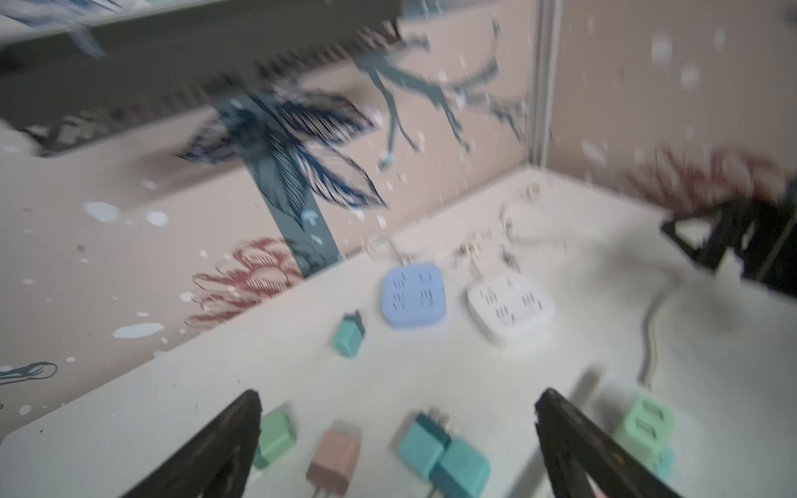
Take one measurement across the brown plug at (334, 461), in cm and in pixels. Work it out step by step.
True size: about 4.5 cm
Edge pixels: (314, 454), (353, 469)
Size in the image = sqrt((353 - 314)^2 + (469 - 454)^2) = 42 px
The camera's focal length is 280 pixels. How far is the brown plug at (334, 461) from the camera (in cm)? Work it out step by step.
Depth = focal length * true size / size in the image = 280 * 4.5 / 42 = 30.0 cm
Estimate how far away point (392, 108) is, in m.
0.551
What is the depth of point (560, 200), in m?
0.623
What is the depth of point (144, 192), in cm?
42.2
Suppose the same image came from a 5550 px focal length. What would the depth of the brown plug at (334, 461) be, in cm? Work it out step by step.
Depth = focal length * true size / size in the image = 5550 * 4.5 / 42 = 594.6 cm
